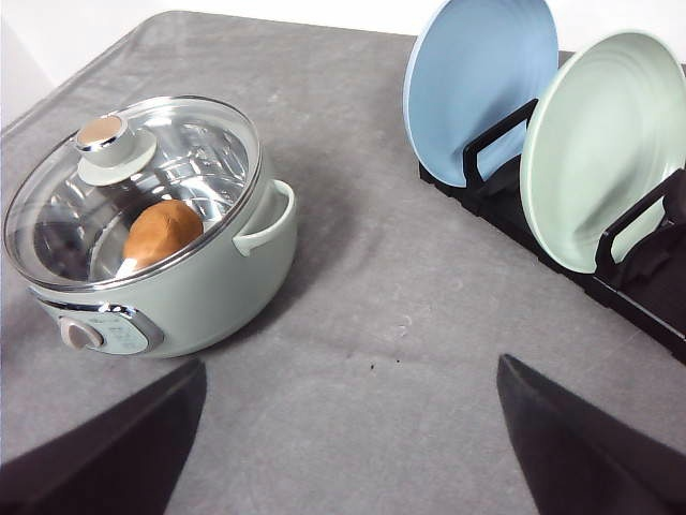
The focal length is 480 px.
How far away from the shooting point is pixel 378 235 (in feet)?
1.752

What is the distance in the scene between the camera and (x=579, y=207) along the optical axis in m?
0.440

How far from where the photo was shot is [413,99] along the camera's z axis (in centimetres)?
45.6

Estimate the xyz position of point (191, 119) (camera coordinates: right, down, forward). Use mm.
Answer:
(-166, -141, 502)

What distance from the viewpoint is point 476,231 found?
1.688ft

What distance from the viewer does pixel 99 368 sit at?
489 mm

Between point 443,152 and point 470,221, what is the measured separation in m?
0.079

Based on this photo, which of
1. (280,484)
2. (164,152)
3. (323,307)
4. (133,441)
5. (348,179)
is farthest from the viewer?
(348,179)

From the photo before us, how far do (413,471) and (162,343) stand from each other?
23.8cm

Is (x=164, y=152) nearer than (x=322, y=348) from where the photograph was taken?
No

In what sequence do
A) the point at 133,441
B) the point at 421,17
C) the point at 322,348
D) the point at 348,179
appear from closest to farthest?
the point at 133,441
the point at 322,348
the point at 348,179
the point at 421,17

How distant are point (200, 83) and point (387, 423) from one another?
64.0 centimetres

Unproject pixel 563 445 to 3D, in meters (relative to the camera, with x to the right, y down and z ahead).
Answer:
(0.040, 0.036, 0.094)

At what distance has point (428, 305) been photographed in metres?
0.468

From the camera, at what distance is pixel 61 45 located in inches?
51.64

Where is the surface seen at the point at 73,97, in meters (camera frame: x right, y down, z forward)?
(-0.481, -0.274, 0.841)

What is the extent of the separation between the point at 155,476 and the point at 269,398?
34.9 centimetres

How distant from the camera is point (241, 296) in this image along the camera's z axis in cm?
43.7

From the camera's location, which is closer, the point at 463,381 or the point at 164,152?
the point at 463,381

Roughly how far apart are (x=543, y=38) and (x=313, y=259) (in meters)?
0.333

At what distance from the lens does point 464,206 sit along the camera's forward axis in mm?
536

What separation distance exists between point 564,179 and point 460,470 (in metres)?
0.256

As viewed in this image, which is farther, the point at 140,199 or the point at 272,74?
the point at 272,74
